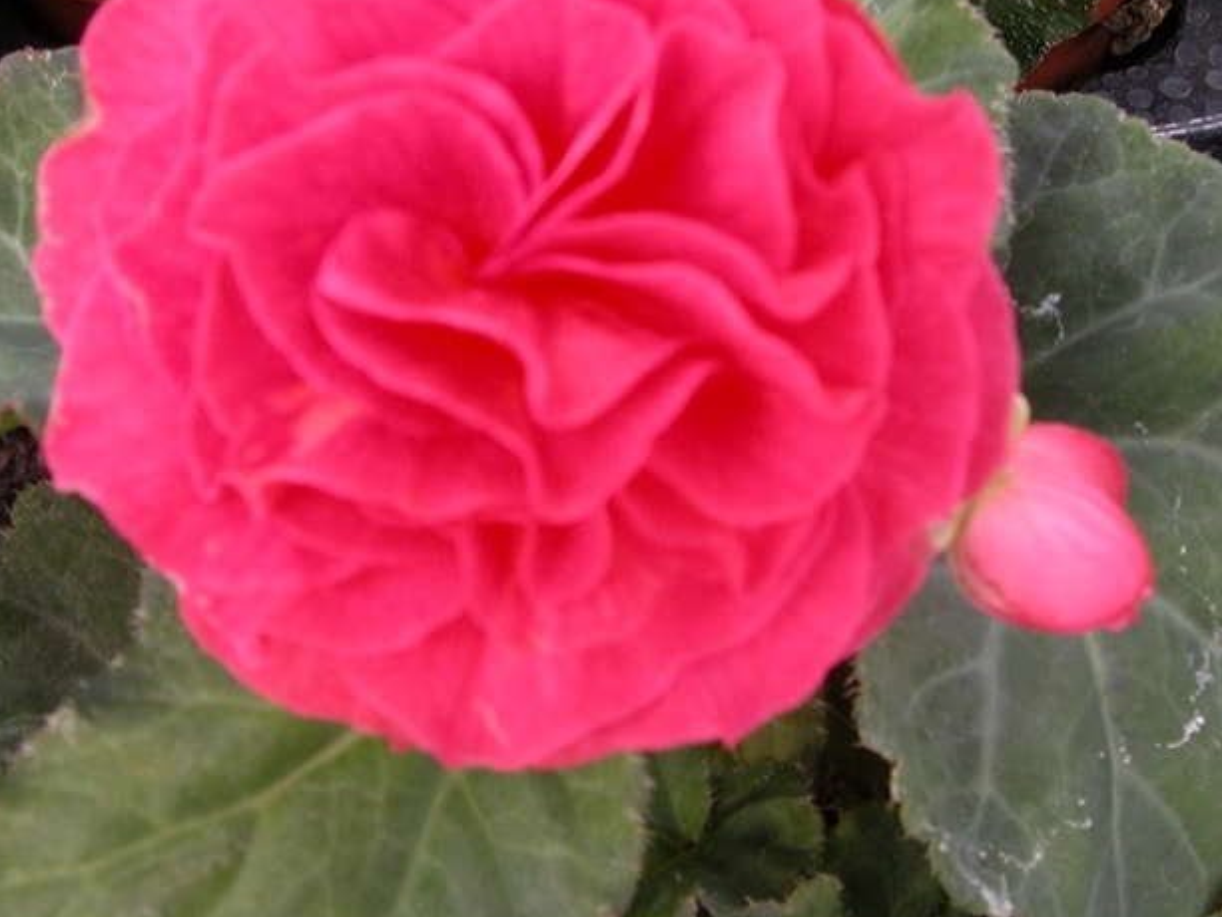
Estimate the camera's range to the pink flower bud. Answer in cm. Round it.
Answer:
30 cm
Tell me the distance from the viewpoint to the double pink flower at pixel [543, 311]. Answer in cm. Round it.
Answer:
28 cm
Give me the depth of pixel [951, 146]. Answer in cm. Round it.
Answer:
28 cm
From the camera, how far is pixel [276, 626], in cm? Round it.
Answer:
28 cm
